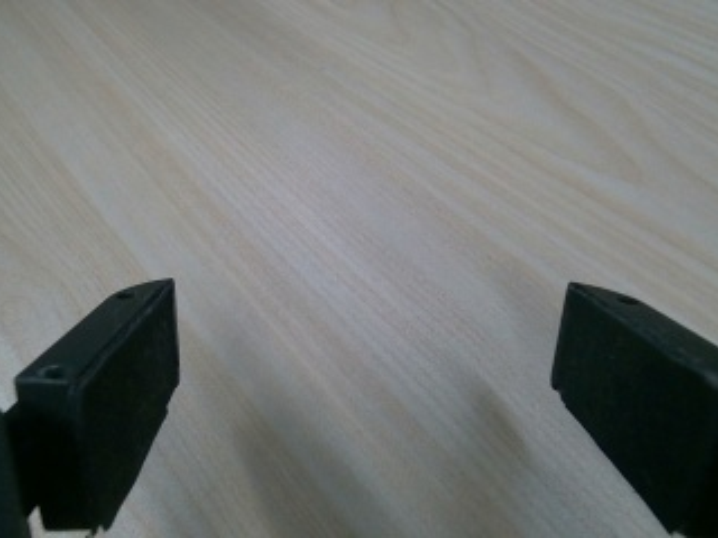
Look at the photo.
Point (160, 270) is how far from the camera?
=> Estimated at 13.5 cm.
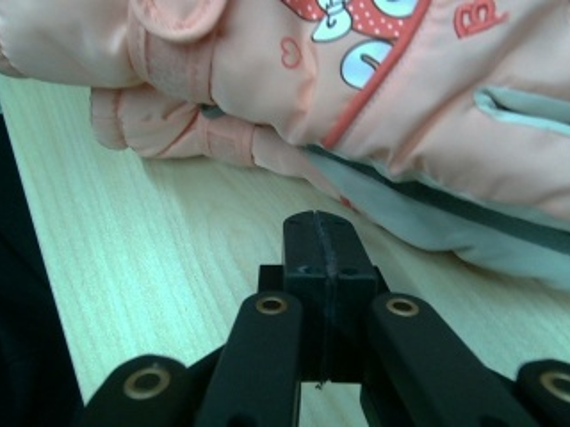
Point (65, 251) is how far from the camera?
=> Estimated at 15.0 cm.
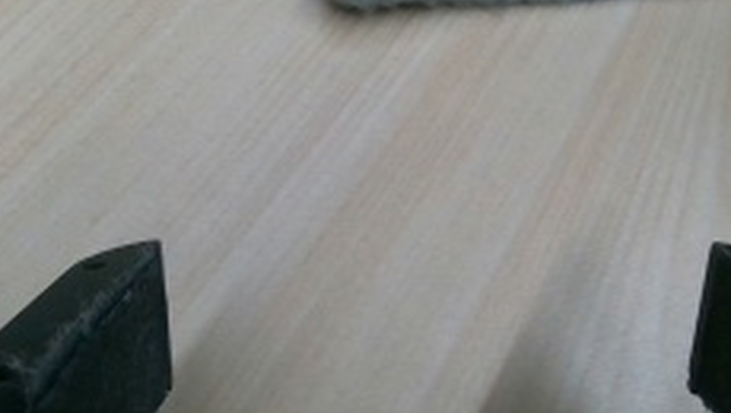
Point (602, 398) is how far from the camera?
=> Estimated at 11.6 cm.
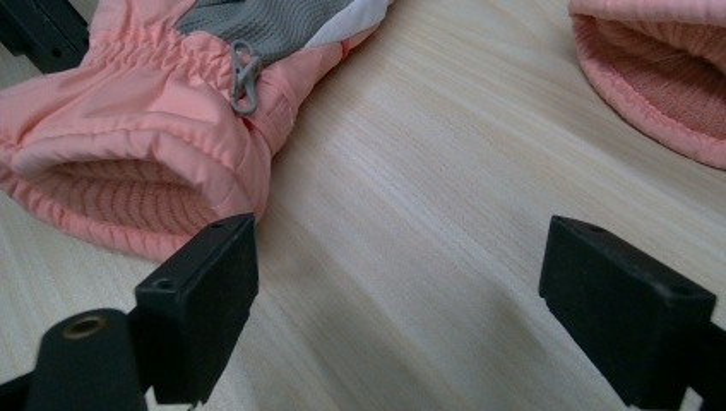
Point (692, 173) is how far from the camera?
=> Estimated at 13.1 cm.
